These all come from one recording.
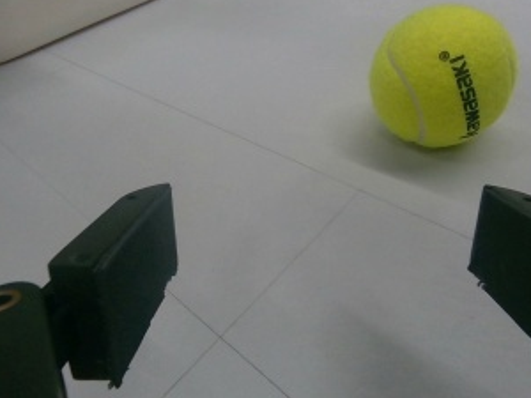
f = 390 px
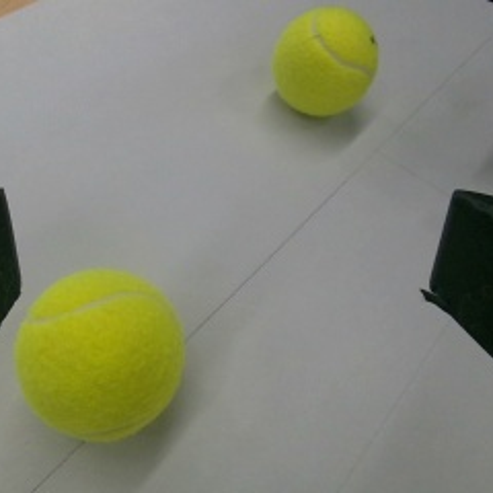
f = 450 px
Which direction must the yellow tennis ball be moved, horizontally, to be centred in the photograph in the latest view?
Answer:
right
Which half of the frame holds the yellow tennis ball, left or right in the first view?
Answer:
right
